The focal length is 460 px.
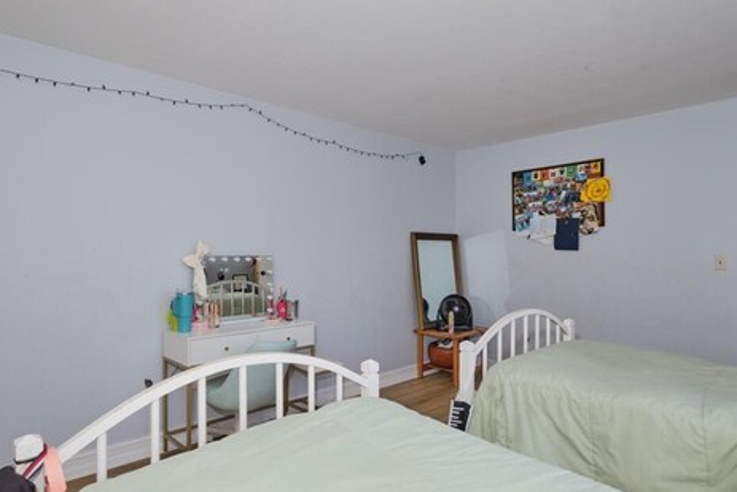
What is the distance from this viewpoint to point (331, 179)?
151 inches

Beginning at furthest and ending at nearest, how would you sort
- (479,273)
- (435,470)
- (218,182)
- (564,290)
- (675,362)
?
(479,273)
(564,290)
(218,182)
(675,362)
(435,470)

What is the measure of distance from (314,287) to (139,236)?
4.22 feet

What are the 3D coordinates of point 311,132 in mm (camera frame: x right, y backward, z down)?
(-432, -3706, -885)

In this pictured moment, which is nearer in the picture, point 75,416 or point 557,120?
point 75,416

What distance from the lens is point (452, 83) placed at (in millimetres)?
2915

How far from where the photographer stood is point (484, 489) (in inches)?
42.5

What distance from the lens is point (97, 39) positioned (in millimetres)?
2493

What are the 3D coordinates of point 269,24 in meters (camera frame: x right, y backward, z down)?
(-0.46, -2.26, -1.05)

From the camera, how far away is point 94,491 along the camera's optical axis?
43.5 inches

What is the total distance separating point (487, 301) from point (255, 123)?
274cm

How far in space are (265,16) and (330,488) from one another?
1980 millimetres

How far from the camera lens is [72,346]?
2695mm

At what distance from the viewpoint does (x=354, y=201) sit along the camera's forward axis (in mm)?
3984

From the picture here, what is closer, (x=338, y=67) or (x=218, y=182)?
(x=338, y=67)

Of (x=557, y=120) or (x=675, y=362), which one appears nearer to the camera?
(x=675, y=362)

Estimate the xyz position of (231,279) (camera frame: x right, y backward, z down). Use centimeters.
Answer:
(-90, -322, 23)

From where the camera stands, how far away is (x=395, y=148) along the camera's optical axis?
4.30 meters

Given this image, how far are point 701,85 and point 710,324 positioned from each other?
1648mm

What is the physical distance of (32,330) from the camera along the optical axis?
2.59 meters

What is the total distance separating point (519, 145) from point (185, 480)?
156 inches

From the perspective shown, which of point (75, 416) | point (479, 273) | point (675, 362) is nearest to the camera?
point (675, 362)

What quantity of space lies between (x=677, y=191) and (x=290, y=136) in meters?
2.93
